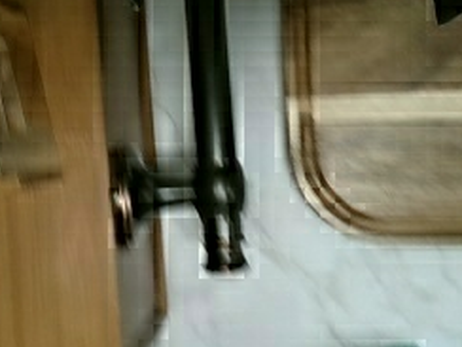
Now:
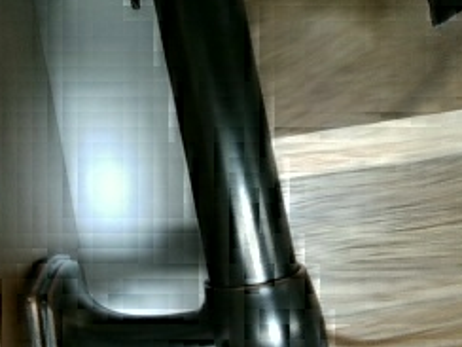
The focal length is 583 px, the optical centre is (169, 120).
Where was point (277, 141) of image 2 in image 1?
[336, 99]
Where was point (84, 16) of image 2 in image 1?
[232, 19]
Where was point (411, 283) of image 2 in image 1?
[405, 188]
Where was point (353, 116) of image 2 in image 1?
[382, 90]
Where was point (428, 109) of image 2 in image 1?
[428, 90]
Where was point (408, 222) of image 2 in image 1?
[407, 153]
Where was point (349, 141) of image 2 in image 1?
[378, 104]
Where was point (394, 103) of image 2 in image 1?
[408, 84]
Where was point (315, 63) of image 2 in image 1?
[363, 57]
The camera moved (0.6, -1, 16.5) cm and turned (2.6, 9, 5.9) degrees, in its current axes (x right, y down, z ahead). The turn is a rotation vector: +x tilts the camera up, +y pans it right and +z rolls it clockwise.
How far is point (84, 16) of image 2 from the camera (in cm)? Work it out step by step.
In image 1: (232, 19)
Lens distortion: small
With the camera's turn undone = (232, 19) rotated by (-2.6, -9, -5.9) degrees = (131, 45)
Parallax in x = 131 - 84 = 47 px
Pixels from centre = 131 - 169 = -38 px
Depth = (focal length × move right - pixels from centre × move ahead) / parallax = (583 × 0.6 - (-38) × 16.5) / 47 = (349.8 - (-627)) / 47 = 976.8 / 47 = 20.8 cm
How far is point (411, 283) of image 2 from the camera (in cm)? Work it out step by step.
In image 1: (405, 188)
Lens distortion: small
With the camera's turn undone = (405, 188) rotated by (-2.6, -9, -5.9) degrees = (312, 192)
Parallax in x = 312 - 411 = -99 px
Pixels from centre = 312 - 169 = 143 px
Depth = (focal length × move right - pixels from centre × move ahead) / parallax = (583 × 0.6 - 143 × 16.5) / (-99) = (349.8 - 2359.5) / (-99) = -2009.7 / (-99) = 20.3 cm
